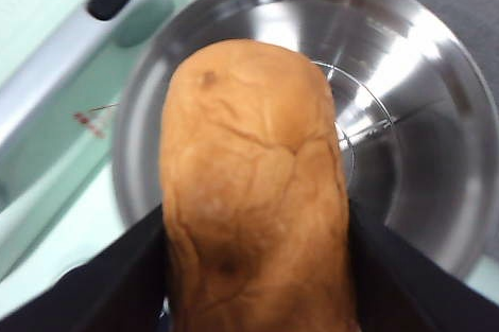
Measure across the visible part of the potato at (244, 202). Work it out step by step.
Real span ~ 4.3 cm
Edge pixels: (163, 207), (347, 196)
Span in pixels = sqrt((347 - 163)**2 + (207 - 196)**2) = 184 px
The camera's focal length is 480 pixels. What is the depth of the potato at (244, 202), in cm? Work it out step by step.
Distance = focal length * real span / span in pixels = 480 * 4.3 / 184 = 11.2 cm
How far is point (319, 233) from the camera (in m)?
0.103
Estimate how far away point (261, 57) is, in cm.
12.0
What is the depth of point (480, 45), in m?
0.351
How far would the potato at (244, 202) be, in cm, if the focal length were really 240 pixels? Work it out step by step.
Distance = focal length * real span / span in pixels = 240 * 4.3 / 184 = 5.6 cm
